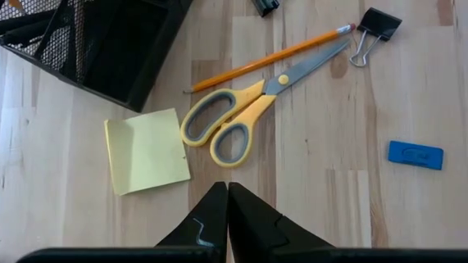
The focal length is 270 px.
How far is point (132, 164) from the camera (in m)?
0.28
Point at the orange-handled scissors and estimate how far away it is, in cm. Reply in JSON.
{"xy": [261, 93], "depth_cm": 27.0}
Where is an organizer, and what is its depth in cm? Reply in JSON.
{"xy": [97, 41], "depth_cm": 25.8}
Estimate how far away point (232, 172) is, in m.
0.27
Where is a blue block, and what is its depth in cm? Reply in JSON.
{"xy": [411, 154], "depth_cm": 24.7}
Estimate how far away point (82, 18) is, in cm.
23.4
